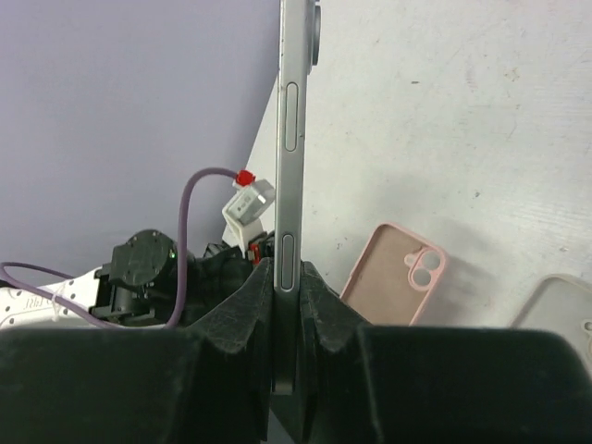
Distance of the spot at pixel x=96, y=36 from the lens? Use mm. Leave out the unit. 640
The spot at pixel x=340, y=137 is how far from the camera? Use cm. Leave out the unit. 56.2
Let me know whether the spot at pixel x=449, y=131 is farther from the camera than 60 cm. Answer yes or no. no
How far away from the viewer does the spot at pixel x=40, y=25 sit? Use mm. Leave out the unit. 597
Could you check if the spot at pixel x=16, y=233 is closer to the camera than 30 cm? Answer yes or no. no
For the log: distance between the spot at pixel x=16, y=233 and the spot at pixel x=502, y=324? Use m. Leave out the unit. 0.773
